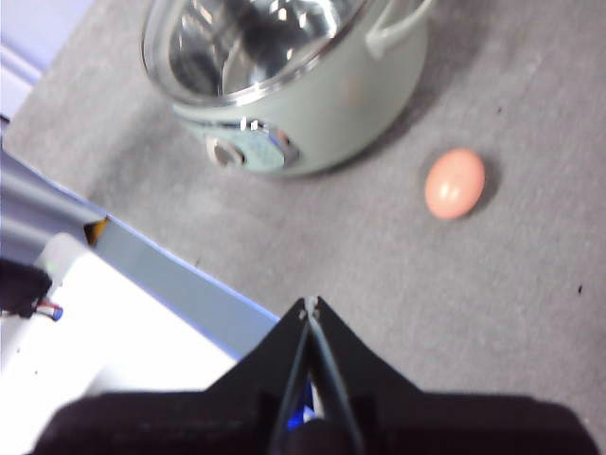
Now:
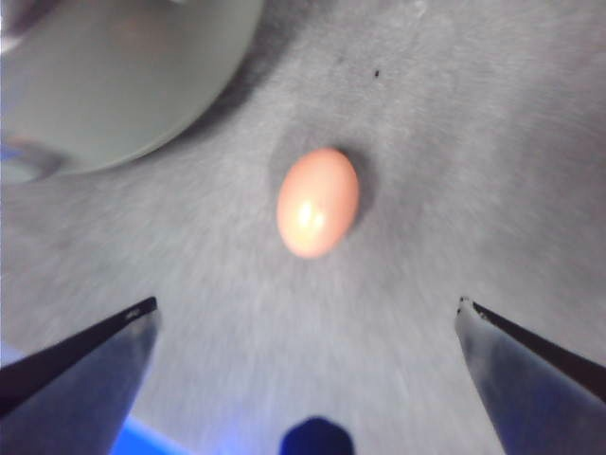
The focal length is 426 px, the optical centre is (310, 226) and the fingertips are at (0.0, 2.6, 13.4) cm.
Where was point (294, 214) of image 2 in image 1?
[436, 190]
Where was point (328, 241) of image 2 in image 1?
[460, 210]
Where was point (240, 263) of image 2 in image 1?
[396, 232]
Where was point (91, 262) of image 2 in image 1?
[296, 234]
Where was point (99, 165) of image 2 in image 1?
[315, 164]
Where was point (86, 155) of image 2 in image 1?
[311, 154]
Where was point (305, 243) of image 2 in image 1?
[444, 209]
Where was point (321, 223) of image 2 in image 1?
[455, 195]
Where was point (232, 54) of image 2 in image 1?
[396, 105]
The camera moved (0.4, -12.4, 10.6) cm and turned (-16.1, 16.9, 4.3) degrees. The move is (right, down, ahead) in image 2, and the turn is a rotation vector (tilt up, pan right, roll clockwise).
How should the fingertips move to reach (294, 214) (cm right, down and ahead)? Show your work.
Same point in image 1: (436, 190)
Lens distortion: small
Without the rotation = (436, 190) rotated by (16.1, -16.9, -4.3) degrees = (302, 62)
Shift in y = 62 - 214 = -152 px
Pixels from centre = 62 - 226 = -164 px
Depth = (focal length × move down - pixels from centre × move ahead) / shift = (426 × (-12.4) - (-164) × 10.6) / (-152) = (-5282.4 - (-1738.4)) / (-152) = -3544 / (-152) = 23.3 cm
Right of the camera = (x - centre x) × depth / focal length = (294 - 310) × 23.3 / 426 = -0.9 cm
Down from the camera = (y - centre y) × depth / focal length = (214 - 226) × 23.3 / 426 = -0.7 cm
From the fingertips = (right, down, depth) - fingertips = (-0.9, -0.7, 23.3) - (0.0, 2.6, 13.4) = (-0.9, -3.3, 9.9) cm
Between the fingers? no
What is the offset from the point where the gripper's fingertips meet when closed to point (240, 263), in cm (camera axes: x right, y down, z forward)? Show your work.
Same point in image 1: (396, 232)
Lens distortion: small
Without the rotation = (396, 232) rotated by (16.1, -16.9, -4.3) degrees = (265, 108)
Shift in y = 108 - 263 = -155 px
Pixels from centre = 108 - 226 = -118 px
Depth = (focal length × move down - pixels from centre × move ahead) / shift = (426 × (-12.4) - (-118) × 10.6) / (-155) = (-5282.4 - (-1250.8)) / (-155) = -4031.6 / (-155) = 26.0 cm
Right of the camera = (x - centre x) × depth / focal length = (240 - 310) × 26.0 / 426 = -4.3 cm
Down from the camera = (y - centre y) × depth / focal length = (263 - 226) × 26.0 / 426 = 2.3 cm
From the fingertips = (right, down, depth) - fingertips = (-4.3, 2.3, 26.0) - (0.0, 2.6, 13.4) = (-4.3, -0.3, 12.6) cm
Between the fingers? no
